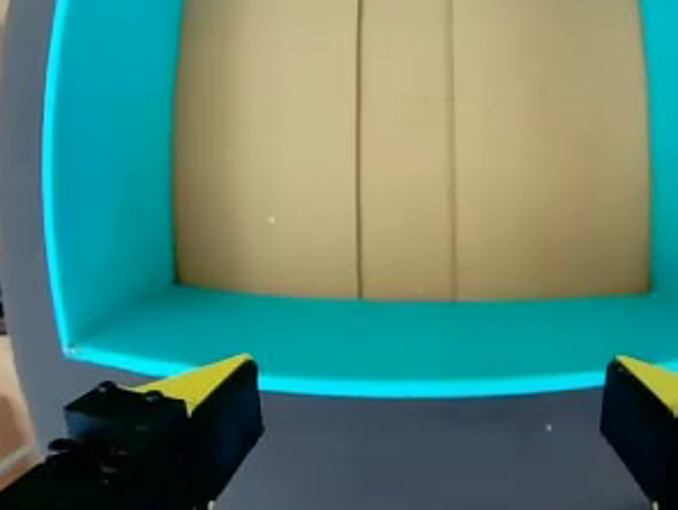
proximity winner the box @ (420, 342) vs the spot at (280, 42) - The box @ (420, 342).
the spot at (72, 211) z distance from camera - 24.8 cm.
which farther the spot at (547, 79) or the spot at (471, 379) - The spot at (547, 79).
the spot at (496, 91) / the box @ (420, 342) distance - 17.7 cm.
